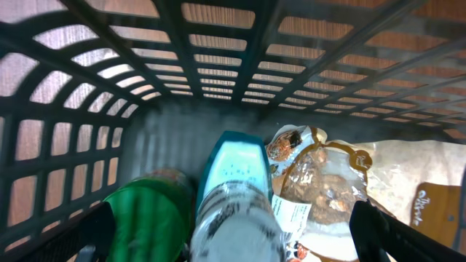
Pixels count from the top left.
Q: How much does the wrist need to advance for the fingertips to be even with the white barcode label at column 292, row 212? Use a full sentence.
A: The approach-axis offset between the TCP and the white barcode label at column 292, row 212 is 0.10 metres.
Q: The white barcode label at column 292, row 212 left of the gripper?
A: No
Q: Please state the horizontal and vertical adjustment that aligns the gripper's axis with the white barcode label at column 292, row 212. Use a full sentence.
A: The in-plane displacement from the gripper axis to the white barcode label at column 292, row 212 amounts to 0.06 metres to the right and 0.10 metres down.
